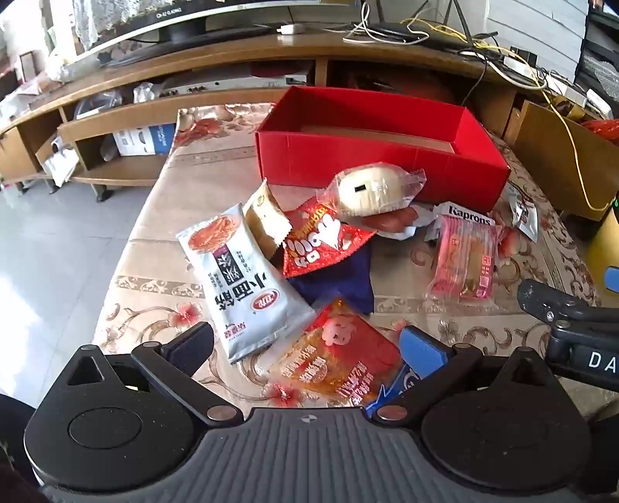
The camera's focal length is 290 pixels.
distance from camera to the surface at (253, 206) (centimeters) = 27.4
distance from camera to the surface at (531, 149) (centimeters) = 44.2
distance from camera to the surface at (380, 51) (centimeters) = 38.3
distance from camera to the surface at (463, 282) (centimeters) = 22.7
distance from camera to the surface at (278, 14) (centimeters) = 63.4
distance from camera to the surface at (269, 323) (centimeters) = 21.0
